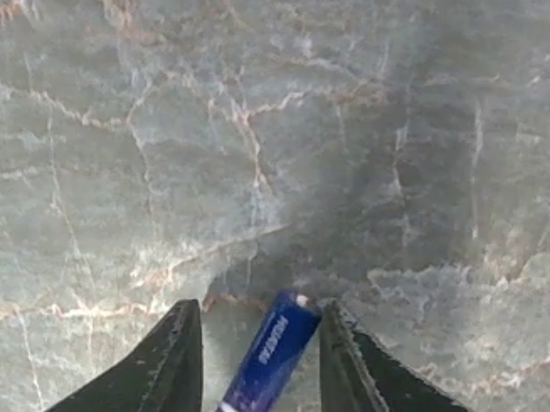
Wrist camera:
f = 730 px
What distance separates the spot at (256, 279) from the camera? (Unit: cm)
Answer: 15.4 cm from the camera.
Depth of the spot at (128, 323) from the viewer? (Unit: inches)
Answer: Somewhere near 6.3 in.
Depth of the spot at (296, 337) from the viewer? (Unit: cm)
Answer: Roughly 15.1 cm from the viewpoint.
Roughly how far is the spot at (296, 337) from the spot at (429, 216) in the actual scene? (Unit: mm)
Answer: ~37 mm
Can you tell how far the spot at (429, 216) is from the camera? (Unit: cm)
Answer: Roughly 14.7 cm from the viewpoint.
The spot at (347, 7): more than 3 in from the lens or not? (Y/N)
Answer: Y
